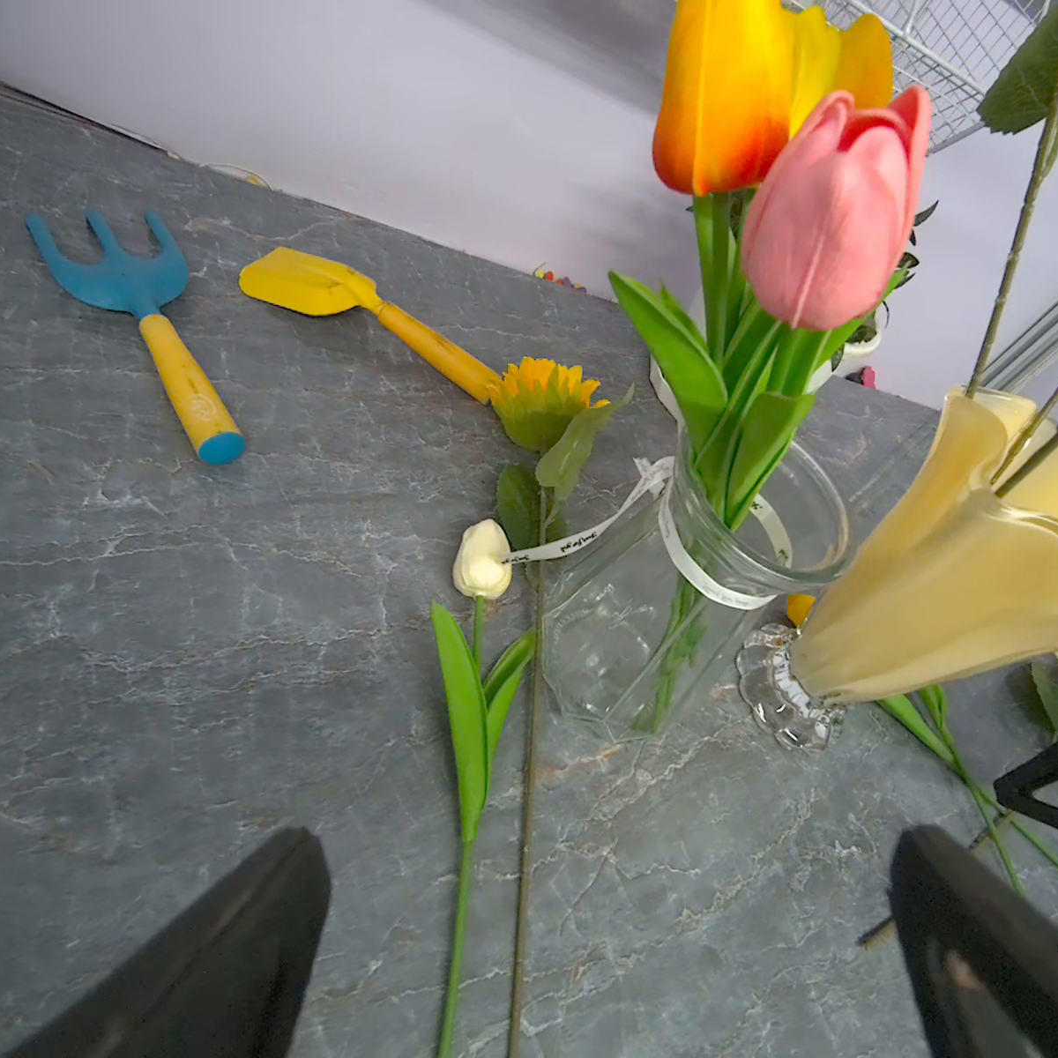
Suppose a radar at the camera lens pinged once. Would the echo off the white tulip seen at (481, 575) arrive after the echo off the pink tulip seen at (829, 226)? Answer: yes
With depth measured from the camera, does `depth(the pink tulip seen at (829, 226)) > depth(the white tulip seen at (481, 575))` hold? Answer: no
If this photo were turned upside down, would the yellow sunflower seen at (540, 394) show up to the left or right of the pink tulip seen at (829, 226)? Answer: right
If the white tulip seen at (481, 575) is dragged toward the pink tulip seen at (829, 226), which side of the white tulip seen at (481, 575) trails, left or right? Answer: left
